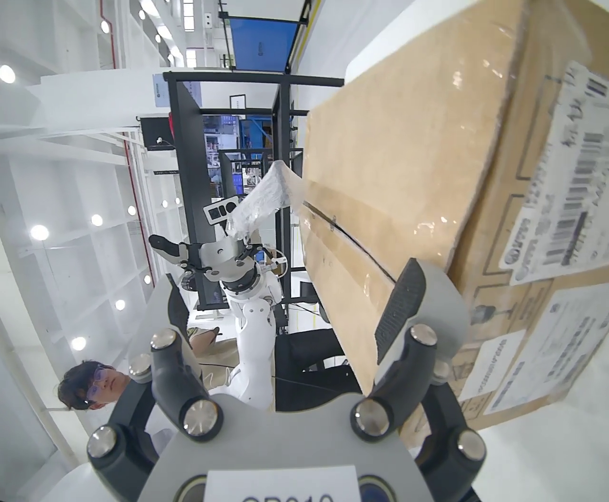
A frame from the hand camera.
Which one's further back, the box near (381, 167) or the point at (192, 261)? Answer in a sentence.
It's the point at (192, 261).

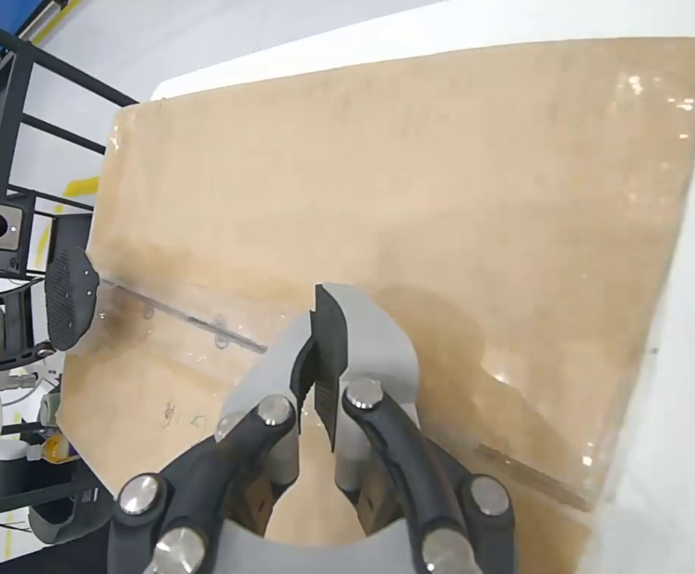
Which one's further back, the point at (37, 318) or the point at (504, 280)? Answer in a sentence.
It's the point at (37, 318).

